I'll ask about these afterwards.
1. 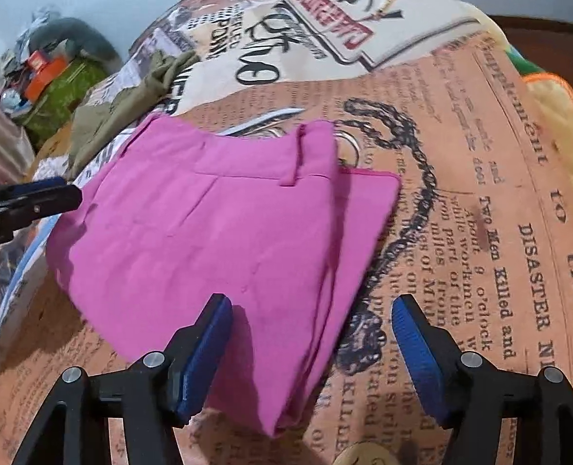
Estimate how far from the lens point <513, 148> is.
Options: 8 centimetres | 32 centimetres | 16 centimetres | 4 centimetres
16 centimetres
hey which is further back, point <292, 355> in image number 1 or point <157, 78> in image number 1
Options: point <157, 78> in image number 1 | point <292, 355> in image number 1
point <157, 78> in image number 1
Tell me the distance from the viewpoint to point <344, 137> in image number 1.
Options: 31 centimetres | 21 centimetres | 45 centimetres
21 centimetres
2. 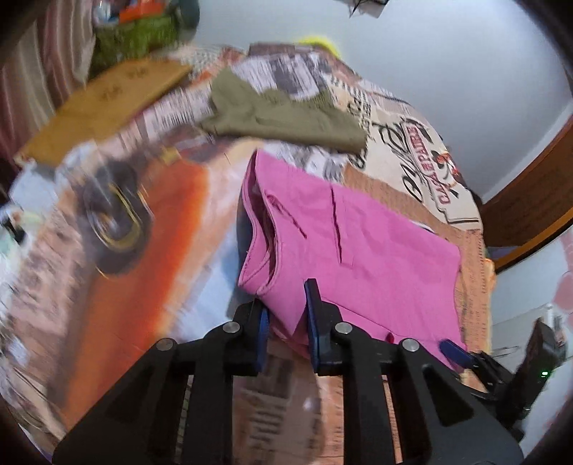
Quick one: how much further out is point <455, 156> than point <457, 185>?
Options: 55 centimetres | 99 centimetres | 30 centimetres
99 centimetres
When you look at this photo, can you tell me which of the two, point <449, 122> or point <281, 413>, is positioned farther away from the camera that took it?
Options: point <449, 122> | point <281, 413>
point <449, 122>
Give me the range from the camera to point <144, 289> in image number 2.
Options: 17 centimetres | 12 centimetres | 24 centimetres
17 centimetres
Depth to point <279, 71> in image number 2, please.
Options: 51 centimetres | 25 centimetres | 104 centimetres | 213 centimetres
51 centimetres
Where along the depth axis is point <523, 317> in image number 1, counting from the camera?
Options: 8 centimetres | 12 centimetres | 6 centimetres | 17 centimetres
12 centimetres
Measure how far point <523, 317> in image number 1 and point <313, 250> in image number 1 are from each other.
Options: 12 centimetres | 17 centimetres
12 centimetres
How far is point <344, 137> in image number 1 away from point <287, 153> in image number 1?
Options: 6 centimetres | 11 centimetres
6 centimetres
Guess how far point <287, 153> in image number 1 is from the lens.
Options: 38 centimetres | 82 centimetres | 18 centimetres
18 centimetres
